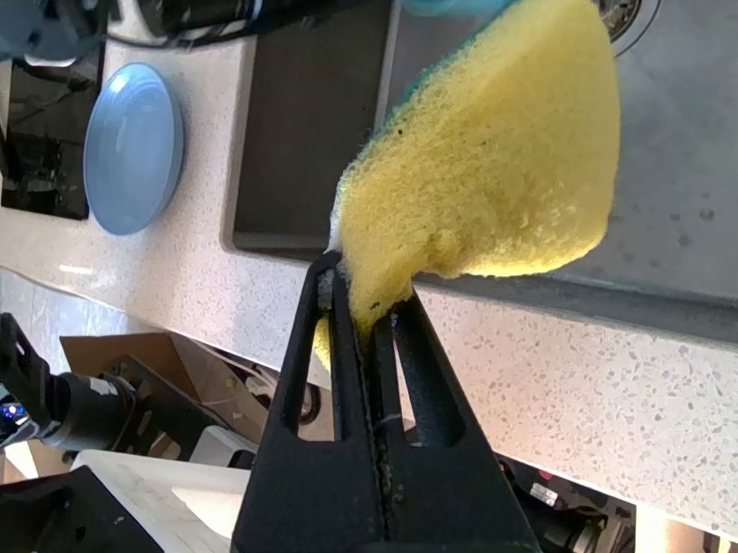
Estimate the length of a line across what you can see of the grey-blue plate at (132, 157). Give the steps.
Actual size ≈ 19.6 cm
Opposite edges: (125, 234), (141, 63)
Size in the image = √((141 - 125)² + (234 - 63)²) = 172 px
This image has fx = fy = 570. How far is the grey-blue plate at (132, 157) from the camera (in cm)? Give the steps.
Depth = focal length × actual size / size in the image = 570 × 19.6 / 172 = 65.0 cm
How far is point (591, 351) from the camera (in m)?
0.344
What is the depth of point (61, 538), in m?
0.313
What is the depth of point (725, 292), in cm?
46.6
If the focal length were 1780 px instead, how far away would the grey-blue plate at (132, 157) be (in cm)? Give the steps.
Depth = focal length × actual size / size in the image = 1780 × 19.6 / 172 = 202.8 cm
